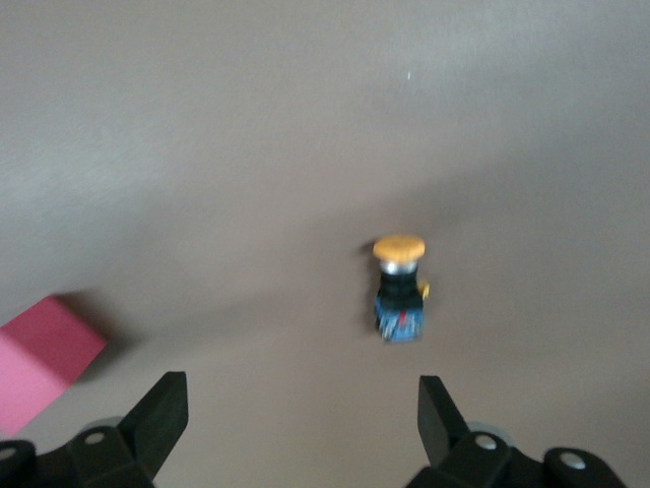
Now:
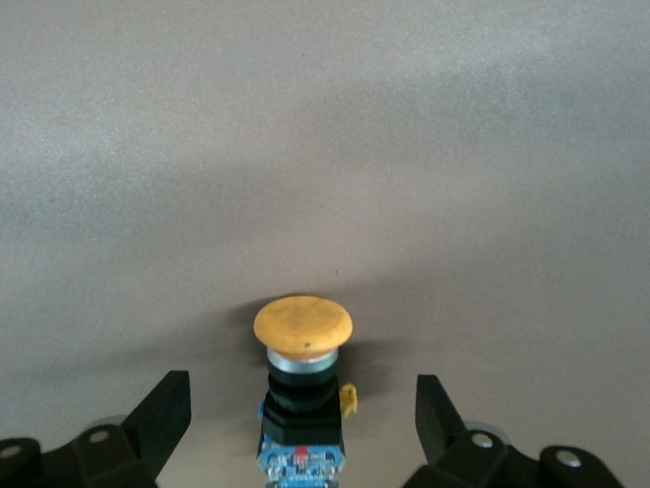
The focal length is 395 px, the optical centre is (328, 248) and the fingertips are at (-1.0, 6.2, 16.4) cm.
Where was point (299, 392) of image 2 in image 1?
[399, 284]
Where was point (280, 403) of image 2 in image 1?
[389, 290]
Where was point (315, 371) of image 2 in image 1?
[406, 273]
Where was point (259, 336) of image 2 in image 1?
[375, 255]
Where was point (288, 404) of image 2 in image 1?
[394, 290]
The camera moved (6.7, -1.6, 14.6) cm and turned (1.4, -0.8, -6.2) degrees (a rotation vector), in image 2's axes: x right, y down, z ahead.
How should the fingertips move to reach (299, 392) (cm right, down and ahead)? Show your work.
Same point in image 1: (399, 284)
Lens distortion: small
With the camera's turn undone = (399, 284) rotated by (-1.4, 0.8, 6.2) degrees = (400, 302)
Parallax in x = 400 - 299 = 101 px
Pixels from centre = 400 - 328 = 72 px
Depth = (focal length * move right - pixels from centre * move ahead) / parallax = (395 * 6.7 - 72 * 14.6) / 101 = (2646.5 - 1051.2) / 101 = 1595.3 / 101 = 15.8 cm
Right of the camera = (x - centre x) * depth / focal length = (299 - 328) * 15.8 / 395 = -1.2 cm
Down from the camera = (y - centre y) * depth / focal length = (392 - 248) * 15.8 / 395 = 5.8 cm
Offset = (right, down, depth) - fingertips = (-1.2, 5.8, 15.8) - (-1.0, 6.2, 16.4) = (-0.2, -0.4, -0.6) cm
Is that point where the fingertips would close? yes
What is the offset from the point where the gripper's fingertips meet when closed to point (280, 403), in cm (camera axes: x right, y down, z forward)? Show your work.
Same point in image 1: (389, 290)
Lens distortion: small
With the camera's turn undone = (389, 290) rotated by (-1.4, 0.8, 6.2) degrees = (389, 307)
Parallax in x = 389 - 280 = 109 px
Pixels from centre = 389 - 328 = 61 px
Depth = (focal length * move right - pixels from centre * move ahead) / parallax = (395 * 6.7 - 61 * 14.6) / 109 = (2646.5 - 890.6) / 109 = 1755.9 / 109 = 16.1 cm
Right of the camera = (x - centre x) * depth / focal length = (280 - 328) * 16.1 / 395 = -2.0 cm
Down from the camera = (y - centre y) * depth / focal length = (403 - 248) * 16.1 / 395 = 6.3 cm
Offset = (right, down, depth) - fingertips = (-2.0, 6.3, 16.1) - (-1.0, 6.2, 16.4) = (-1.0, 0.1, -0.3) cm
Is that point where the fingertips would close? yes
